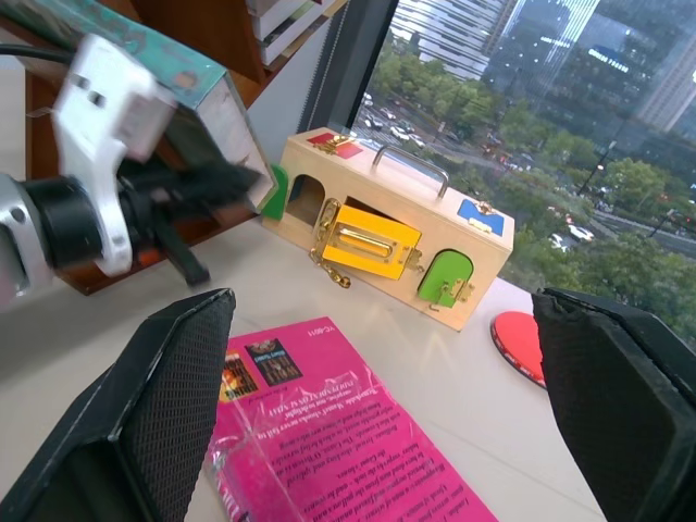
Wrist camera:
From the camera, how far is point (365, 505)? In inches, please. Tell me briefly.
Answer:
Somewhere near 10.0 inches.
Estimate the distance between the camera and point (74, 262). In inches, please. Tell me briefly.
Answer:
Close to 8.4 inches.
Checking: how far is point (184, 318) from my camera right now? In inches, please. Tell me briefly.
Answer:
Approximately 3.0 inches.
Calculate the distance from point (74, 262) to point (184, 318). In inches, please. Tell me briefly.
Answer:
About 6.8 inches apart.
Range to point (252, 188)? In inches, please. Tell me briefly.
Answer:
Estimated at 12.2 inches.
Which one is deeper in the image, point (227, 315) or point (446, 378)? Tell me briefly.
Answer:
Point (446, 378), I'd say.
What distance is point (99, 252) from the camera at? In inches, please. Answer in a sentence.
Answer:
Its depth is about 8.6 inches.
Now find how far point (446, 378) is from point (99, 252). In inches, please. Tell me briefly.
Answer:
roughly 12.4 inches
